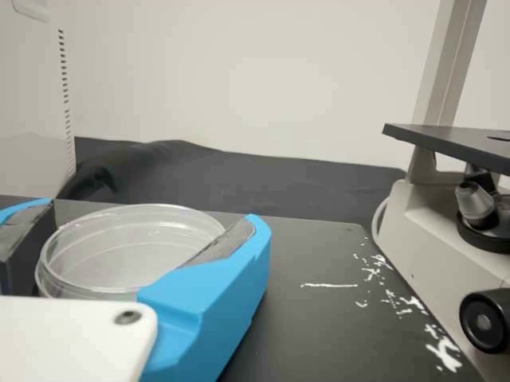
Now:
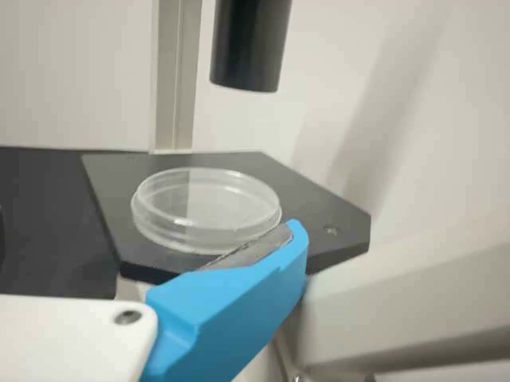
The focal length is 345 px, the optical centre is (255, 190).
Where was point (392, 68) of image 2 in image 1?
out of view
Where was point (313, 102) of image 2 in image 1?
out of view
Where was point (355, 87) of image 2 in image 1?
out of view
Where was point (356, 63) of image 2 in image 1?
out of view
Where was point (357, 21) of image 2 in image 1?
out of view
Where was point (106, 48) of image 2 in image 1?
[343, 32]
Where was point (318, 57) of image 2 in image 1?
out of view
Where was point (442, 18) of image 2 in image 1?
out of view
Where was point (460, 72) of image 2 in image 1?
out of view
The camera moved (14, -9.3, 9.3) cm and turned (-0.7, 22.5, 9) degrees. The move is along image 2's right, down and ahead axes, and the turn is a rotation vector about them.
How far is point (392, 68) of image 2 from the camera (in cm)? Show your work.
Match in image 1: out of view, so can't triangulate
Depth ≈ 34.8 cm
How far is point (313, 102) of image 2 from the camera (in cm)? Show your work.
Match in image 1: out of view, so can't triangulate
Depth ≈ 45.6 cm
